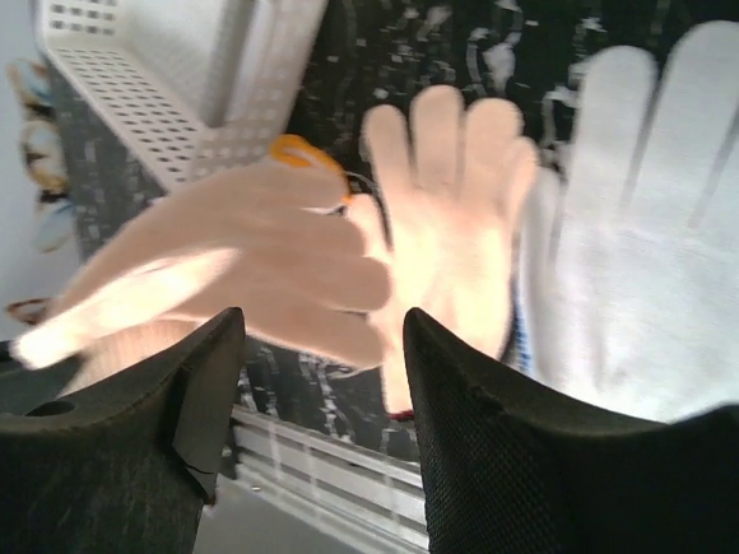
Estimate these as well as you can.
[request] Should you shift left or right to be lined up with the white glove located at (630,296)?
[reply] right
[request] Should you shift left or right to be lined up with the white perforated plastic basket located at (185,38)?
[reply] left
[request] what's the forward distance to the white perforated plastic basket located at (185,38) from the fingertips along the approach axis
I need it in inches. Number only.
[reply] 14.1
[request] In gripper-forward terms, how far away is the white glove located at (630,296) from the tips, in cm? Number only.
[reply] 5.4
